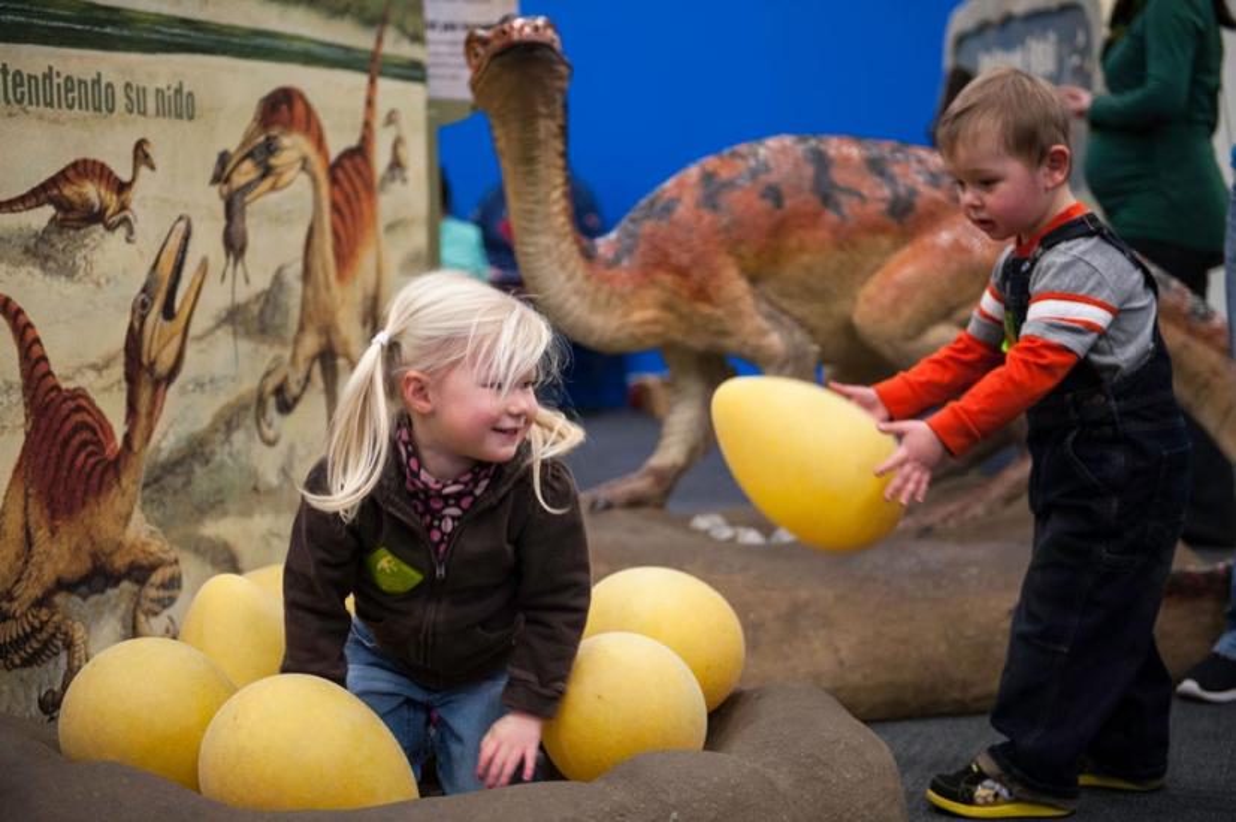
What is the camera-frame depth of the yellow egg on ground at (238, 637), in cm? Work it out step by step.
Edge pixels: (235, 573), (236, 688)
Real size across the line of sight ≈ 14.8 cm
Size in pixels = √((236 - 235)² + (688 - 573)²) = 115 px
Focal length ≈ 1590 px
Depth = focal length · real size / size in pixels = 1590 · 14.8 / 115 = 204.6 cm
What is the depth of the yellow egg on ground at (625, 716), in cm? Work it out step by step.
Edge pixels: (546, 727), (708, 727)
Real size across the line of sight ≈ 18.9 cm
Size in pixels = 708 - 546 = 162 px
Depth = focal length · real size / size in pixels = 1590 · 18.9 / 162 = 185.5 cm
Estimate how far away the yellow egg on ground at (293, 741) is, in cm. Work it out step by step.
Edge pixels: (197, 766), (411, 767)
Real size across the line of sight ≈ 22.6 cm
Size in pixels = √((411 - 197)² + (767 - 766)²) = 214 px
Depth = focal length · real size / size in pixels = 1590 · 22.6 / 214 = 167.9 cm
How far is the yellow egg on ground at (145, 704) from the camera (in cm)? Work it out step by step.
Edge pixels: (69, 685), (210, 722)
Real size across the line of sight ≈ 16.8 cm
Size in pixels = √((210 - 69)² + (722 - 685)²) = 146 px
Depth = focal length · real size / size in pixels = 1590 · 16.8 / 146 = 183.0 cm
